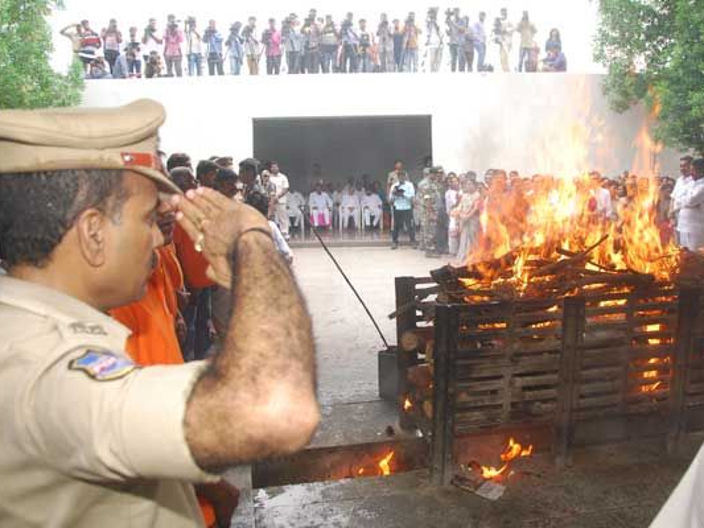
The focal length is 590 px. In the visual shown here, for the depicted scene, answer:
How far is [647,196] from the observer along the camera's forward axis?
7358 mm

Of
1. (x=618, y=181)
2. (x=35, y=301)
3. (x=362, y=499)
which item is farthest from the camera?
(x=618, y=181)

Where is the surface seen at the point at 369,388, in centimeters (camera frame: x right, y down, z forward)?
(16, 116, 549)

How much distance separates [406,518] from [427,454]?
2.52 ft

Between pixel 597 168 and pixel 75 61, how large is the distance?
16482 mm

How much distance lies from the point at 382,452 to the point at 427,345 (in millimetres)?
853

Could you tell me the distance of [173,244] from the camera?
4631 mm

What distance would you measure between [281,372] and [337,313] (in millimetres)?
7657

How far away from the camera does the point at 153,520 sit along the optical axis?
52.3 inches

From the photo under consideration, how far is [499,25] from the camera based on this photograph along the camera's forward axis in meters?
20.0

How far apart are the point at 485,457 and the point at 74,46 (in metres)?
20.4

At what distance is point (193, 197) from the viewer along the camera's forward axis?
54.1 inches

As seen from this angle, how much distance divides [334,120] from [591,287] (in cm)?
2007

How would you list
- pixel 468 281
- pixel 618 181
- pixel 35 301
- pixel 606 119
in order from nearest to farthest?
1. pixel 35 301
2. pixel 468 281
3. pixel 618 181
4. pixel 606 119

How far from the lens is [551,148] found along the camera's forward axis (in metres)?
18.7

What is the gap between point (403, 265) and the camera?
43.2 feet

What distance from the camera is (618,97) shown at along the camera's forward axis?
1833cm

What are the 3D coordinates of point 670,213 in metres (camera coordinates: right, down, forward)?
(5.59, -0.89, 10.17)

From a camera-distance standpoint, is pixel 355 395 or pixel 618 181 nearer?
pixel 355 395

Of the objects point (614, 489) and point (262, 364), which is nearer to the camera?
point (262, 364)

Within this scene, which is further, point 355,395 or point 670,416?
point 355,395

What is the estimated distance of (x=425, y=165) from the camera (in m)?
17.3

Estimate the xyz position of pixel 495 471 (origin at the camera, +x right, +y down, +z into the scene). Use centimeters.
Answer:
(96, 139, 389)
